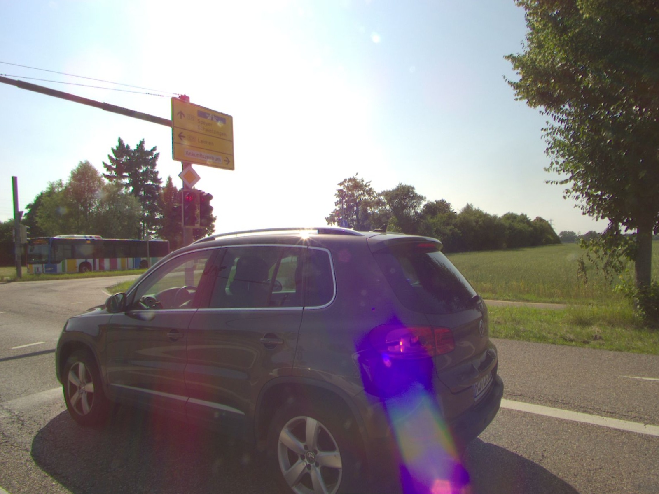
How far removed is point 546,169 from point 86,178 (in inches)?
1901

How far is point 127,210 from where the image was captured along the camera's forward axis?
1878 inches

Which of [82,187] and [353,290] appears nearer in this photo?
[353,290]

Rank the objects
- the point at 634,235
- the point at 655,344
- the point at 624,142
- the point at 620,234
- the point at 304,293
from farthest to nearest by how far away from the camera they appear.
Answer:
the point at 620,234 → the point at 634,235 → the point at 624,142 → the point at 655,344 → the point at 304,293

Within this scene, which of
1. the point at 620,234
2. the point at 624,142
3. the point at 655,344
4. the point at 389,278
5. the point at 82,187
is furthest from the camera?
the point at 82,187

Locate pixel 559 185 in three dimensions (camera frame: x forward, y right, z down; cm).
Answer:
(904, 528, -137)

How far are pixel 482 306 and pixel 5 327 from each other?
1031cm

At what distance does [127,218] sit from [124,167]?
1680 centimetres

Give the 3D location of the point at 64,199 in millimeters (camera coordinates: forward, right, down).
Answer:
(43079, -27130, -4719)

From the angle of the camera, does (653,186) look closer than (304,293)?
No

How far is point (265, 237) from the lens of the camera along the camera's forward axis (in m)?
2.77

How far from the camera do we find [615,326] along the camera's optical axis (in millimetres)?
7745

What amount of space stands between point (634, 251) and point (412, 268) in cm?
782

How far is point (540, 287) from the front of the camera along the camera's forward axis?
14377 millimetres

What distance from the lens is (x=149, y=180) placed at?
6276 cm

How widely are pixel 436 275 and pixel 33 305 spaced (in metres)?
14.1

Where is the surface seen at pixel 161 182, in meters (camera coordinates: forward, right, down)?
(63.95, -25.77, -9.53)

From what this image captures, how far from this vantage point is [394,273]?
2.33 m

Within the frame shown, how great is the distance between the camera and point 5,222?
222ft

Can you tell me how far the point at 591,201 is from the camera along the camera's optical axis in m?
8.20

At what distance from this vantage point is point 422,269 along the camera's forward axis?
2497 millimetres

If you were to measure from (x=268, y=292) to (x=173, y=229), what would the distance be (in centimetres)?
6071

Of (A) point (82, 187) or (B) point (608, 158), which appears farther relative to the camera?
(A) point (82, 187)
